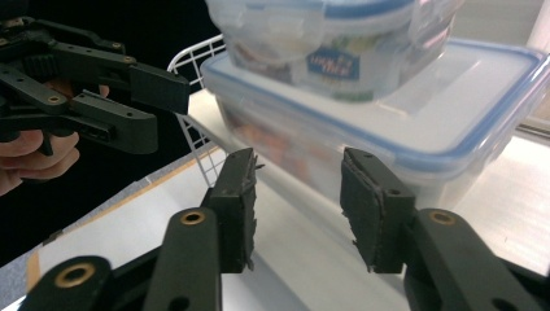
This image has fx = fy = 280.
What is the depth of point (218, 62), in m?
0.220
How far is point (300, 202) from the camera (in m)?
0.190
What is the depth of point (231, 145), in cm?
24.3
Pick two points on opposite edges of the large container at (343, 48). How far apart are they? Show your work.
Real span ≈ 13.7 cm
Opposite edges: (228, 51), (441, 51)
Span in the image = 441 - 228 = 213 px
